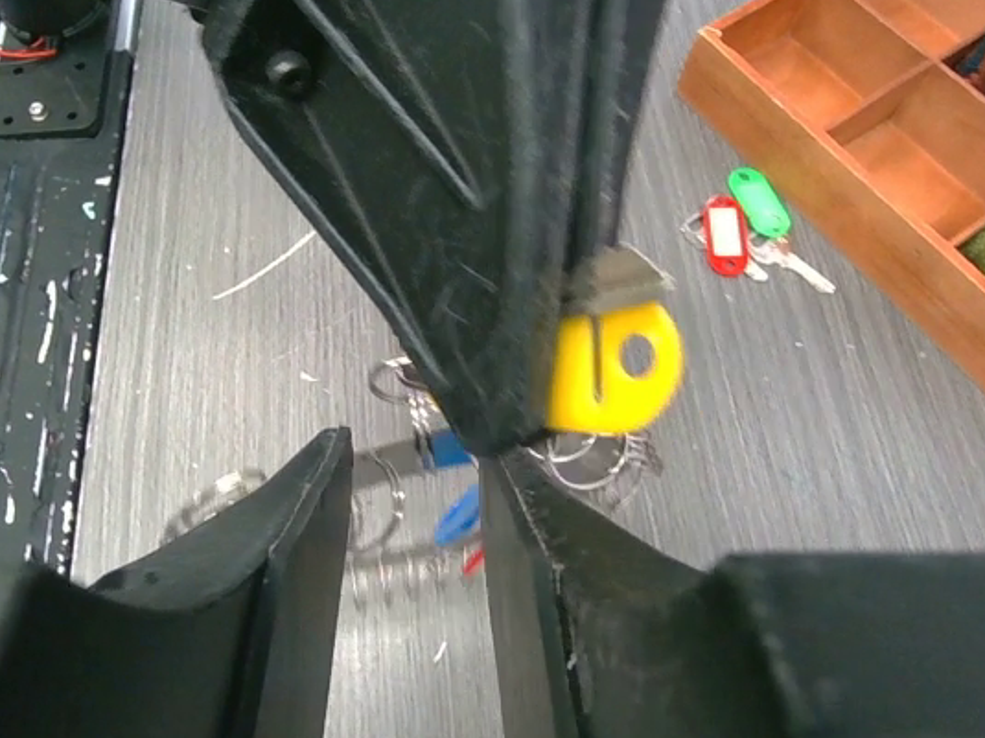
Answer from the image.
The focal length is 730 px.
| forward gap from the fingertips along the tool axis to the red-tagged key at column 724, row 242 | 22 centimetres |
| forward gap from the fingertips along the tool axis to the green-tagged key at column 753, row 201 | 25 centimetres |
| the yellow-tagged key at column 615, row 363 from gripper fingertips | 6 centimetres |
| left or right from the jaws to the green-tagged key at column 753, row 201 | right |
